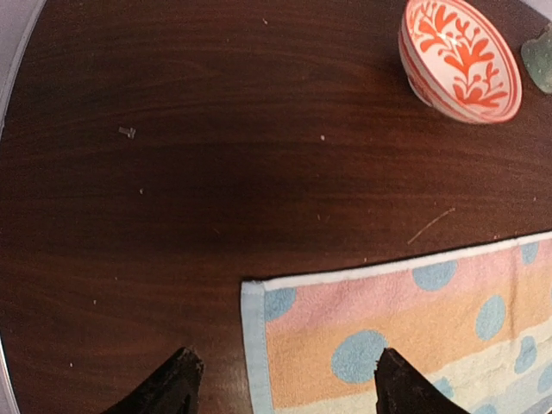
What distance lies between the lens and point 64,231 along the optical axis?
17.0 centimetres

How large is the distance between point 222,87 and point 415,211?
16.9cm

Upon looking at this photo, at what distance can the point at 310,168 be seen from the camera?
196mm

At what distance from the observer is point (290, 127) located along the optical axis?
0.20 m

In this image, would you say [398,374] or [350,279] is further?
[350,279]

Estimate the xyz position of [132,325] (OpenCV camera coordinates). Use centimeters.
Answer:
(-10.5, 7.6, 17.3)

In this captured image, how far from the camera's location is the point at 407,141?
208mm

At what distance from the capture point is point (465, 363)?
201 mm

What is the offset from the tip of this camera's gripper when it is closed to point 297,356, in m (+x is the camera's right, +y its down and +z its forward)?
(0.009, 0.044, 0.090)

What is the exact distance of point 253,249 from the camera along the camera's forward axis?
0.19m

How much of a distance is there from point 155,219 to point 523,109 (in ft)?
1.24

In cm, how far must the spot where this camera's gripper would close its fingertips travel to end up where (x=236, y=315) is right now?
9.7

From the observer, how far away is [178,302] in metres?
0.18

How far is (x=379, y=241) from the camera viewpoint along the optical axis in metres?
0.20

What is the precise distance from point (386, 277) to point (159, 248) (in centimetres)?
15.8

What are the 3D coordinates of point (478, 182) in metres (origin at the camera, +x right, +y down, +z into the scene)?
(0.171, -0.029, 0.215)

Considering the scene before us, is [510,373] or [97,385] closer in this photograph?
[97,385]

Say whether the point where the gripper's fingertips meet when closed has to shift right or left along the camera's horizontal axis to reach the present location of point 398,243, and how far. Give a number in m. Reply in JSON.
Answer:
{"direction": "right", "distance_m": 0.083}

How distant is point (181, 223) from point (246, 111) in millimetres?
89

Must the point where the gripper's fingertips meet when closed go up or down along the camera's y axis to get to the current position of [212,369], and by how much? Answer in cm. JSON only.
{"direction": "down", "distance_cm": 5.4}

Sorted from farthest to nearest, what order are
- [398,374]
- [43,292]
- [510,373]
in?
1. [510,373]
2. [43,292]
3. [398,374]

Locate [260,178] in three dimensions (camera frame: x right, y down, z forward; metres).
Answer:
(-0.016, -0.025, 0.191)

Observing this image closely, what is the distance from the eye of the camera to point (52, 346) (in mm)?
162

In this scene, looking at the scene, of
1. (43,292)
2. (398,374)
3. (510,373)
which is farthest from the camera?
(510,373)

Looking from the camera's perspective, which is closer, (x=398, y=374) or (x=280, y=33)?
(x=398, y=374)

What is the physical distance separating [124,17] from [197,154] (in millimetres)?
153

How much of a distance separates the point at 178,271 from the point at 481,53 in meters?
0.30
